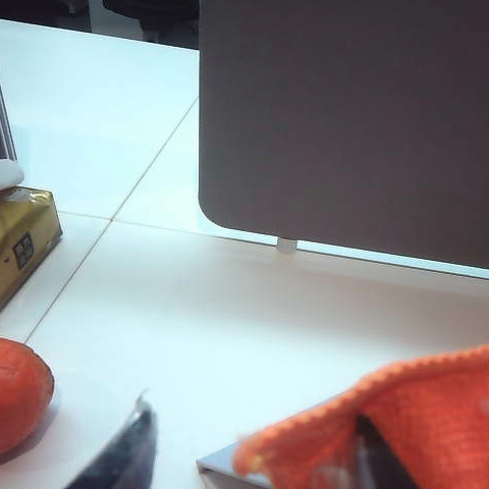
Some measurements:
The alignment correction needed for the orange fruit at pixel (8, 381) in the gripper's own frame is 16.5 cm to the left and 12.7 cm down.
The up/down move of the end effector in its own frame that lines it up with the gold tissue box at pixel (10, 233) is 10.6 cm down.
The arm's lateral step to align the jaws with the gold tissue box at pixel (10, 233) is 24.0 cm to the left.
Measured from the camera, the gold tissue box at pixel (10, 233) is 40.0 cm away.
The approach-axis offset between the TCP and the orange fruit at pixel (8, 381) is 13.8 cm.
